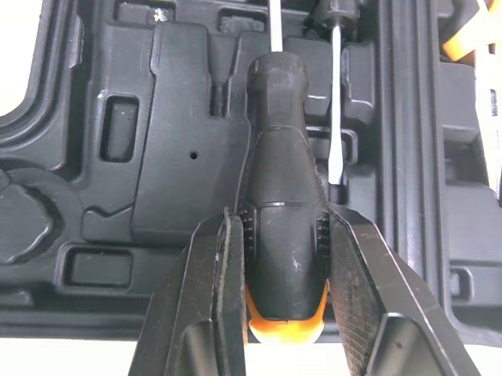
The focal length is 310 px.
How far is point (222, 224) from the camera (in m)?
0.081
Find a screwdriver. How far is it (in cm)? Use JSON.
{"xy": [283, 215], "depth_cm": 8.4}
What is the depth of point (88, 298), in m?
0.111
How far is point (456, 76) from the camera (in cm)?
13.9
